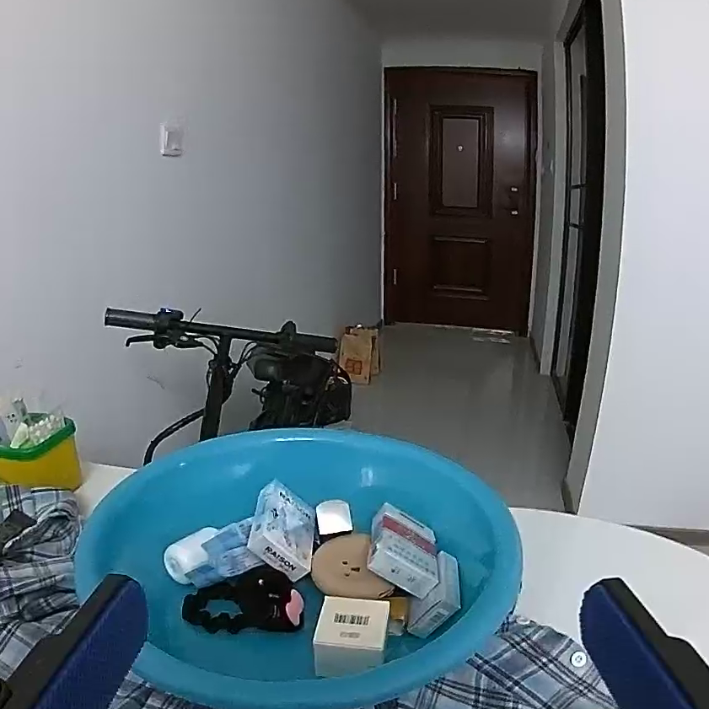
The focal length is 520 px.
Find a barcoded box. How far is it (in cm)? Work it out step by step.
Pixel: (351, 635)
Edge pixels: (313, 635), (386, 642)
Size in pixels = sqrt((386 - 313)**2 + (642 - 635)**2) = 73 px
Real size ~ 5.2 cm
Depth = focal length * real size / size in pixels = 520 * 5.2 / 73 = 37.0 cm
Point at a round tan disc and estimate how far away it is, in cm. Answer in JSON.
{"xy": [348, 567], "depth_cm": 43.7}
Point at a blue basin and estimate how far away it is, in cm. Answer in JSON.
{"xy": [161, 508], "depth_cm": 45.8}
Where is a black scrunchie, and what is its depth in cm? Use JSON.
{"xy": [241, 609], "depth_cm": 42.0}
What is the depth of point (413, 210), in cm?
391.8
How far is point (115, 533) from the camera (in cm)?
38.9
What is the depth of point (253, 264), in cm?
189.4
